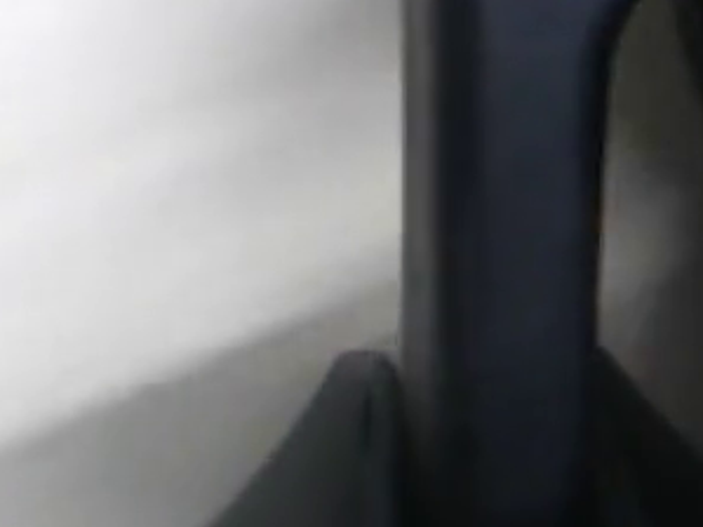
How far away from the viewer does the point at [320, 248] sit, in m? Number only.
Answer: 0.153
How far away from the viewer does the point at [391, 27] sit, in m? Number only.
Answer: 0.148
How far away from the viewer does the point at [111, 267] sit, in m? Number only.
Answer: 0.154
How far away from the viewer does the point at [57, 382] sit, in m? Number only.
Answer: 0.157
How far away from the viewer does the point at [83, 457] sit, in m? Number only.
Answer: 0.159
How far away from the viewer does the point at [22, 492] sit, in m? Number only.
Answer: 0.159
